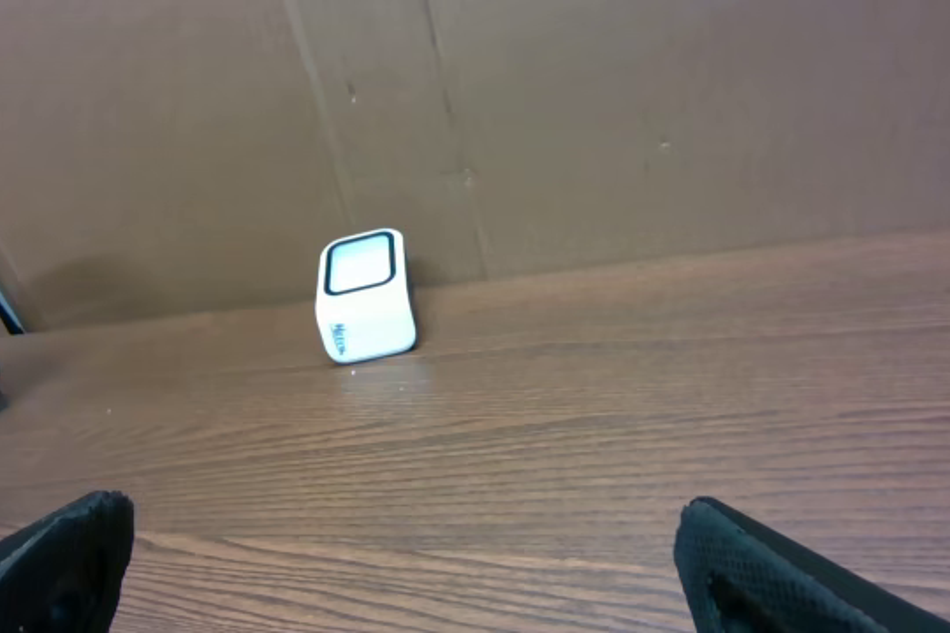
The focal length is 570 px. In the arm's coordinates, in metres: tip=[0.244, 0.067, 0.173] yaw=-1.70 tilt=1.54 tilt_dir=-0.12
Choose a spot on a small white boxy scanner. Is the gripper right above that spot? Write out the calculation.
Small white boxy scanner: pixel (363, 306)
Going straight down, the gripper lands: below the picture
Offset right in the picture ≈ -0.078 m
Offset up in the picture ≈ 0.409 m
Picture right, in the arm's axes = (cos(yaw), sin(yaw)) = (cos(-1.70), sin(-1.70)) = (-0.129, -0.992)
Picture up, in the arm's axes = (-sin(yaw), cos(yaw)) = (0.992, -0.129)
Move = offset right × picture right + offset up × picture up = -0.078 × (-0.129, -0.992) + 0.409 × (0.992, -0.129) = (0.416, 0.025) m
New position = tip + move = (0.244, 0.067) + (0.416, 0.025) = (0.660, 0.092) m
Length of the move = √(0.416² + 0.025²) = 0.417 m
Lined up (within 0.02 m)? 0.417 ≥ 0.02, so no
